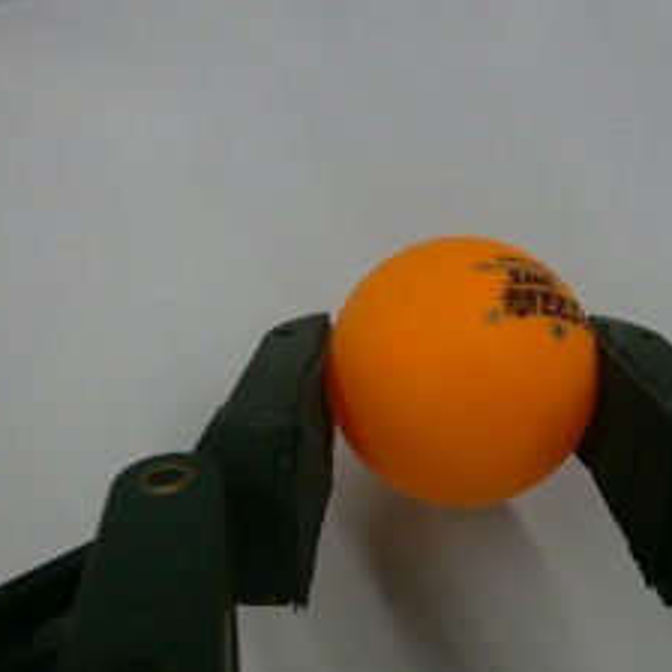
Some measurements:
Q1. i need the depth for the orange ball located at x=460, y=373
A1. 69 millimetres, roughly.

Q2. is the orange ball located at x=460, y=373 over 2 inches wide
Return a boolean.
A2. false

